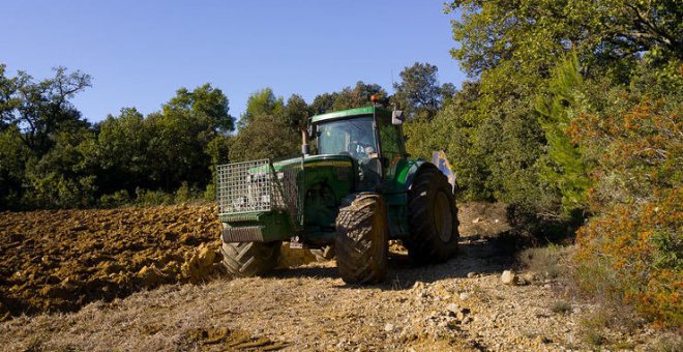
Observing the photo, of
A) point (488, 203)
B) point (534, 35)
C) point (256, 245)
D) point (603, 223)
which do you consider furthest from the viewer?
point (488, 203)

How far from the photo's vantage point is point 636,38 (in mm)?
12648

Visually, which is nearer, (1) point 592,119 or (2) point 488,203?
(1) point 592,119

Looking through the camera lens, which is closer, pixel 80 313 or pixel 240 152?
pixel 80 313

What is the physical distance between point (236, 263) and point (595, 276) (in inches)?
181

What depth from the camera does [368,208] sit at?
678 centimetres

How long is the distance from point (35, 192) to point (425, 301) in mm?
26753

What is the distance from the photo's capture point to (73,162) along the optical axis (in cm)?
3006

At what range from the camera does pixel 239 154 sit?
2759 centimetres

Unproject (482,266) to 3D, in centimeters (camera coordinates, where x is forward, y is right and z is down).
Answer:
(787, 204, 131)

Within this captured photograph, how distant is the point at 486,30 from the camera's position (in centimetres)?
1648

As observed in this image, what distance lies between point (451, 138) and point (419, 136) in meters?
5.09

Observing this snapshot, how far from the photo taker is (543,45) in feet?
41.0

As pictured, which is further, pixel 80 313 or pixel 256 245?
pixel 256 245

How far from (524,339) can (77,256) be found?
7798mm

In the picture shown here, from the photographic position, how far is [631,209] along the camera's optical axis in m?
5.22

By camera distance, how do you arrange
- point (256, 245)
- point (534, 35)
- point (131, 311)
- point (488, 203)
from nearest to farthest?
point (131, 311) < point (256, 245) < point (534, 35) < point (488, 203)

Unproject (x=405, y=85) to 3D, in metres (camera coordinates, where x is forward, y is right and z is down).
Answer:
(49.41, 5.79, -8.23)

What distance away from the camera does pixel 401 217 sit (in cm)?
816

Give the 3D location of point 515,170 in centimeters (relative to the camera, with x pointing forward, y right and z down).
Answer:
(1342, 431, -14)

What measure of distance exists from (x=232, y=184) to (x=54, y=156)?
26.2 metres

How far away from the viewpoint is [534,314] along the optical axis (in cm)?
511

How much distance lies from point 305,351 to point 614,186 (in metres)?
3.74
